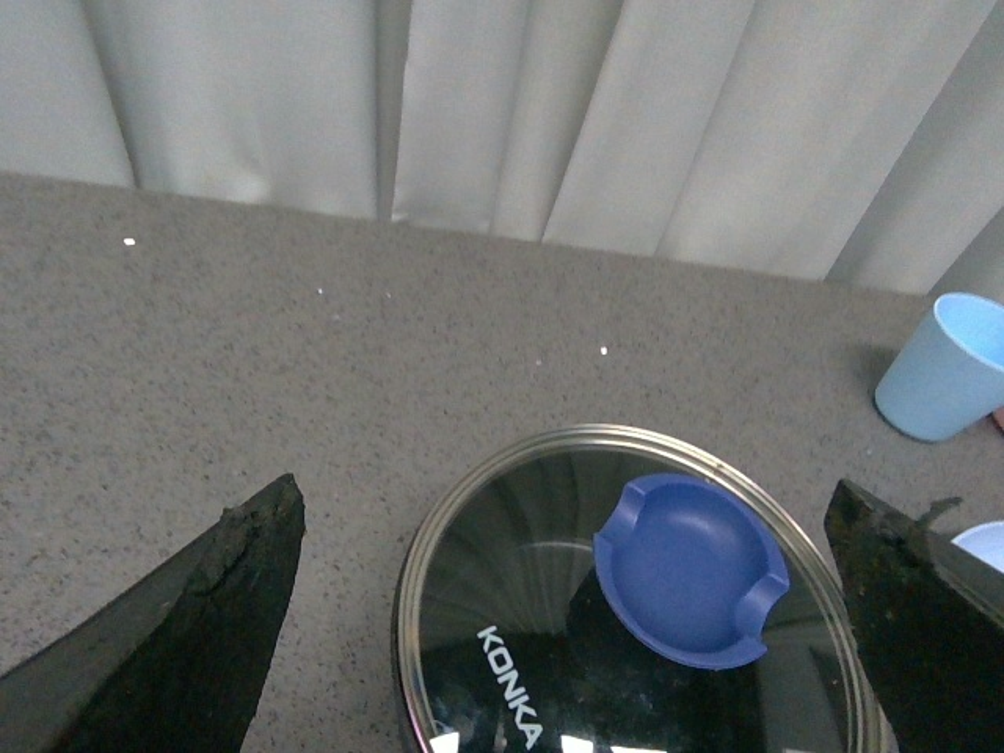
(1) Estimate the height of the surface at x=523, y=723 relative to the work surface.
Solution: 9.7 centimeters
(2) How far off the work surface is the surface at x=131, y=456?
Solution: 0.0 centimeters
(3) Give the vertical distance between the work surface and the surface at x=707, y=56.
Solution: 16.7 centimeters
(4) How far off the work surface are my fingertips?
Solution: 21.0 centimeters
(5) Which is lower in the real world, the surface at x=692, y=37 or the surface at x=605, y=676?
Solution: the surface at x=605, y=676
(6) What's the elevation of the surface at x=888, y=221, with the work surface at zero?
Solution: 5.9 centimeters
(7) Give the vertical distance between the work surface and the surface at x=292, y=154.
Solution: 4.6 centimeters
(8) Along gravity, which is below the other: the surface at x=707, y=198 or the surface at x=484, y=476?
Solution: the surface at x=707, y=198
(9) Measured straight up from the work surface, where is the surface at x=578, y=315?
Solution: 0.0 centimeters
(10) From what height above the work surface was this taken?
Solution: 29.5 centimeters
